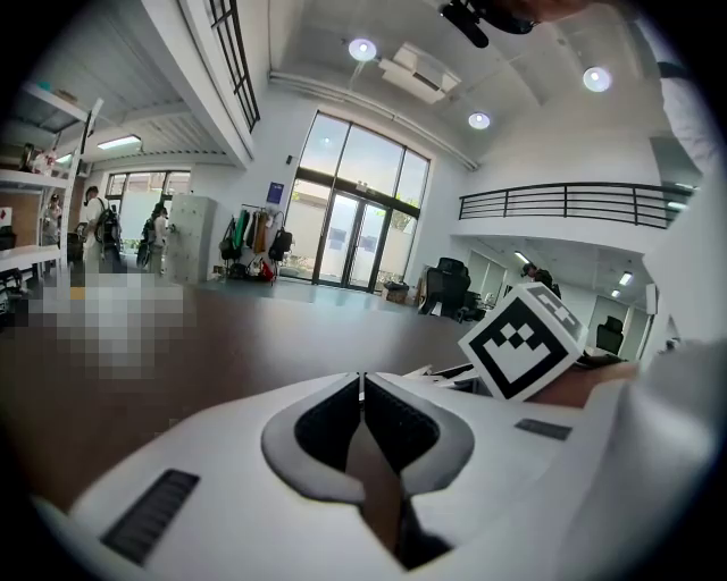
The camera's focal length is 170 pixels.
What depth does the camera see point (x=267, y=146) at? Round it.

9 feet

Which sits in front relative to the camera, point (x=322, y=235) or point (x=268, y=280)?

Point (x=268, y=280)

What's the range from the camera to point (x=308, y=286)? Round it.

13 feet

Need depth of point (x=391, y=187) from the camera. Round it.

14 feet

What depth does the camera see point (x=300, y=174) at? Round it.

11 feet

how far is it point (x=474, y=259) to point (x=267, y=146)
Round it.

23 feet

